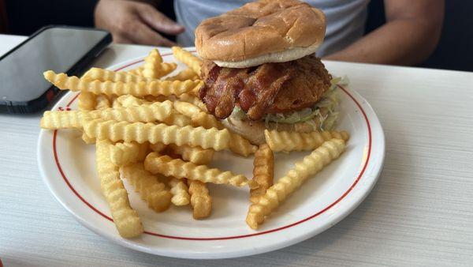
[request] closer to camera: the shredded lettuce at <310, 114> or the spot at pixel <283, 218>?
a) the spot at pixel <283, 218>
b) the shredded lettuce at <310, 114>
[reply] a) the spot at pixel <283, 218>
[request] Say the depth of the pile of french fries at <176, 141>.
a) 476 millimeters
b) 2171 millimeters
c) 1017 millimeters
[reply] a) 476 millimeters
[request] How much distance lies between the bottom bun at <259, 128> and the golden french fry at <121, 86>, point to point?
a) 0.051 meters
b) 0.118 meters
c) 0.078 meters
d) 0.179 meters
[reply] b) 0.118 meters
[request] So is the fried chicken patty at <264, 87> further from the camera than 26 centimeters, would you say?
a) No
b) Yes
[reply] b) Yes
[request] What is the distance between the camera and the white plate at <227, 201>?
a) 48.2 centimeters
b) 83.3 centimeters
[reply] a) 48.2 centimeters
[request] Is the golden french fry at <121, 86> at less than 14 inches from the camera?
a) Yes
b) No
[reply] b) No
